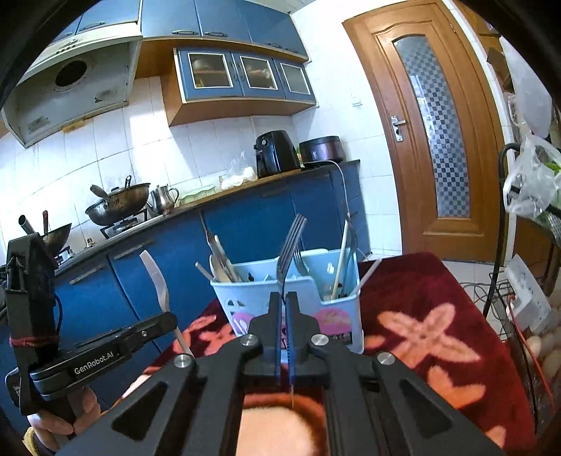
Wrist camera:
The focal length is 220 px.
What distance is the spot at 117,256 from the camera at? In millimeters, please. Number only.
549
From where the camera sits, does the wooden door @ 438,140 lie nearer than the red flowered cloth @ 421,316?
no
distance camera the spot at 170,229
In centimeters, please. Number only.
68.0
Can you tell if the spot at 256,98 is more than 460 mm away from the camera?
yes
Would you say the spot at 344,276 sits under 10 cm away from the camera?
no
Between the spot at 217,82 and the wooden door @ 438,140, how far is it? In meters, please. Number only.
1.379
